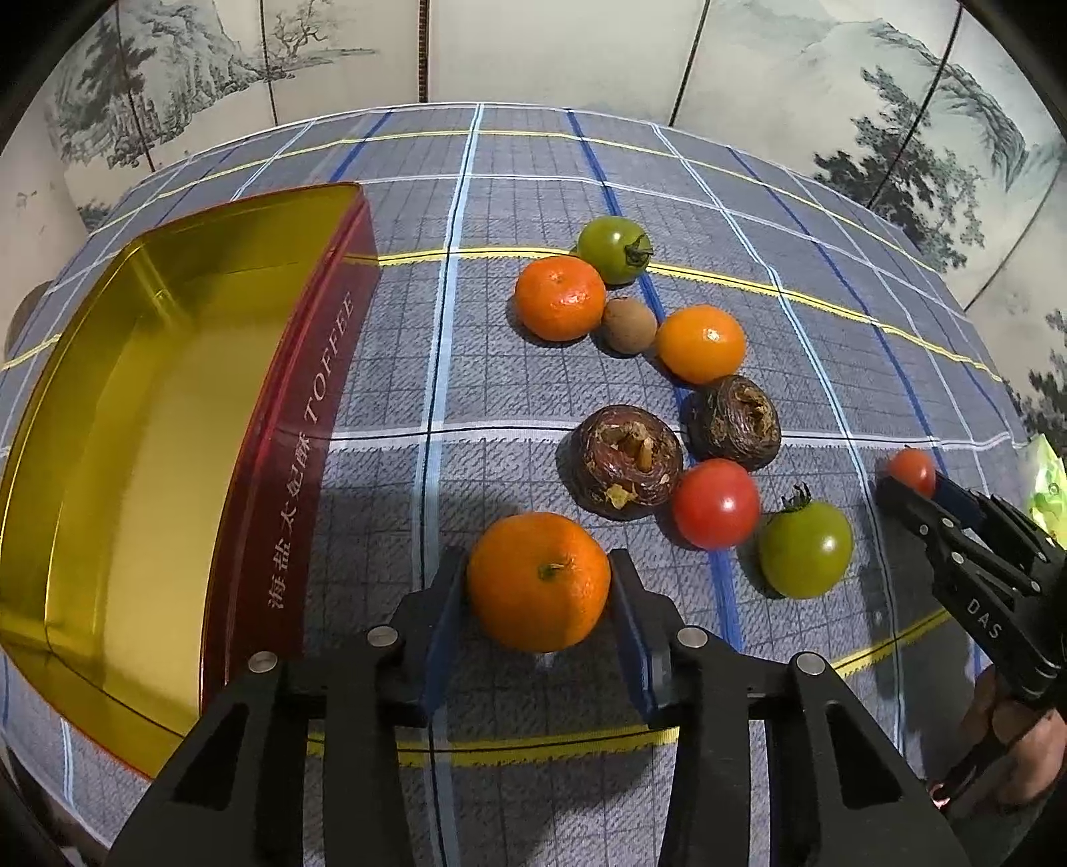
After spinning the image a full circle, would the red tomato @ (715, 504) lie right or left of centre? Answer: Right
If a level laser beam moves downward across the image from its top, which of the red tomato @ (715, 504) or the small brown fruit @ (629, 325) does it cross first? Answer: The small brown fruit
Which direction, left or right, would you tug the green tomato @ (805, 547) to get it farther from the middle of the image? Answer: Right
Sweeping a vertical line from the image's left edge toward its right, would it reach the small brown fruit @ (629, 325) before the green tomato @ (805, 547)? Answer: Yes
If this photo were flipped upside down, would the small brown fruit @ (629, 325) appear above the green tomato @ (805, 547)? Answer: No
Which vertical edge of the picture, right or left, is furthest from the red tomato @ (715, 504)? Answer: Left
